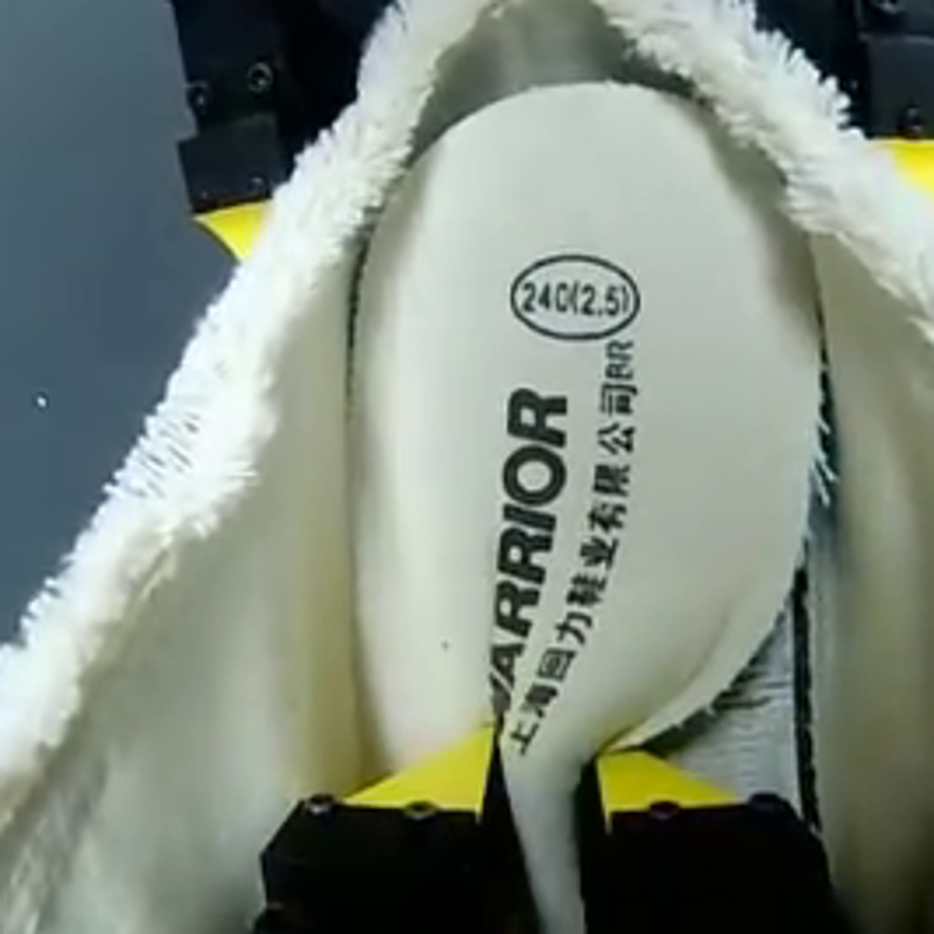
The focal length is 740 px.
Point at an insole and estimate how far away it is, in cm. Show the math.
Location: (589, 313)
Endpoints: (358, 540), (802, 540)
Apparent size = 802 - 358 = 444 px
True size ≈ 5.9 cm
Distance = focal length * true size / apparent size = 740 * 5.9 / 444 = 9.8 cm
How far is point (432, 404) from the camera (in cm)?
9.7
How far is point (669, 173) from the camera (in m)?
0.09
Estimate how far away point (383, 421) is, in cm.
9.9
